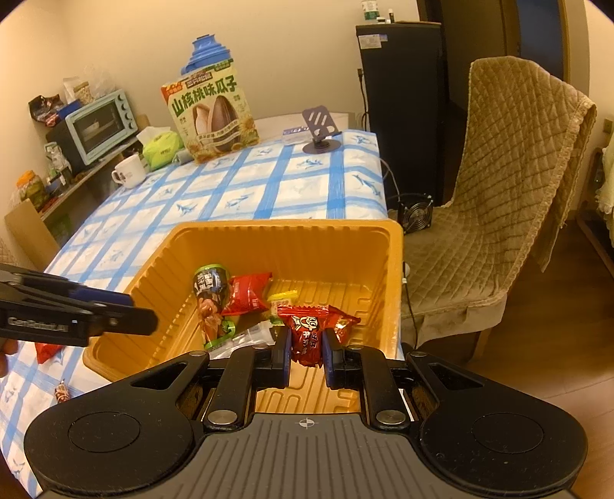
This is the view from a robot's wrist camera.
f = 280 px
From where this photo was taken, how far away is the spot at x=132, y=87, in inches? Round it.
46in
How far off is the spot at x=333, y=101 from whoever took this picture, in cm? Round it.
118cm
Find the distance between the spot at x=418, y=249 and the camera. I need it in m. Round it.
0.79m
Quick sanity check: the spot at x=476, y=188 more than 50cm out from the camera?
yes
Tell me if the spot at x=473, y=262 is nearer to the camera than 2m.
yes
